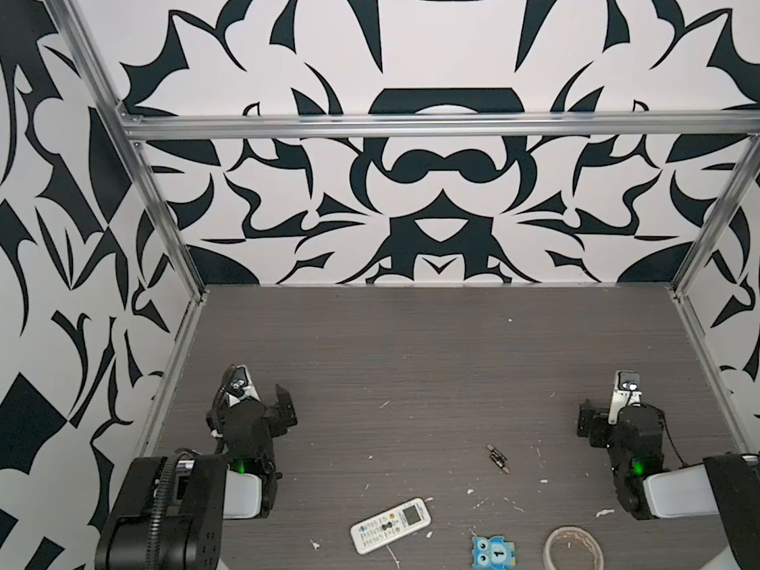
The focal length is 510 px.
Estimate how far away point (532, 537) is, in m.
0.846
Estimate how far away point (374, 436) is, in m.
0.988
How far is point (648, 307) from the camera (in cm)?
123.0
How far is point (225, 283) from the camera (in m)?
1.259
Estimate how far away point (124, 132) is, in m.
0.936
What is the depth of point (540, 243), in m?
1.185
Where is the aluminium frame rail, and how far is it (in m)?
(287, 121), 0.960 m
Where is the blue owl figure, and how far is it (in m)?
(497, 552), 0.828 m
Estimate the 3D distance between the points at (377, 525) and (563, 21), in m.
0.877
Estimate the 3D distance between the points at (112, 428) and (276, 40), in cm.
73.7
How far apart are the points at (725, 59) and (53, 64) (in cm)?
110.1
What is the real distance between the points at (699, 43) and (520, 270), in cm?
56.1
